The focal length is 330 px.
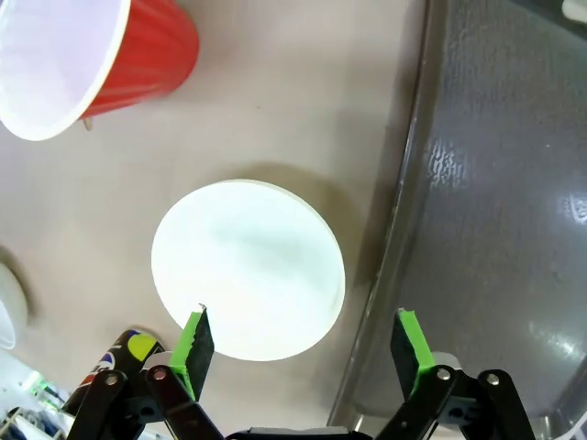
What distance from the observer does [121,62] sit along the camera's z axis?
10.2 centimetres

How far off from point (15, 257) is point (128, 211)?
0.20m

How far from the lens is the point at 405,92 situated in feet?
0.58

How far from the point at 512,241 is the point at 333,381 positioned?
0.584ft

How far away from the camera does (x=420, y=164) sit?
19.0 cm

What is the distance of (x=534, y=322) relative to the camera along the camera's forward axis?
214 millimetres

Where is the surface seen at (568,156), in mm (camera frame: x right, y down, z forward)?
(184, -48, 170)

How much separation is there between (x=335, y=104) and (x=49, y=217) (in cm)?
26.5

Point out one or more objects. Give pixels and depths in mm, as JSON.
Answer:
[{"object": "white bowl", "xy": [249, 271], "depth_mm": 176}]

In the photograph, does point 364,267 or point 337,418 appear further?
point 337,418

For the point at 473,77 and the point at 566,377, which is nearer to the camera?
the point at 473,77

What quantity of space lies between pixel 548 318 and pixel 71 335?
462 mm

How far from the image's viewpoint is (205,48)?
0.18 m

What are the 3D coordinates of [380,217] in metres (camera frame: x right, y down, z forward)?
(0.052, -0.006, 0.206)

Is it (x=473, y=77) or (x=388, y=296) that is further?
(x=388, y=296)

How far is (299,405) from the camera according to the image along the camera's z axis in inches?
10.77

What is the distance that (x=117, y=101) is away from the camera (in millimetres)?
127

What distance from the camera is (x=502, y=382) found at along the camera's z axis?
90 mm
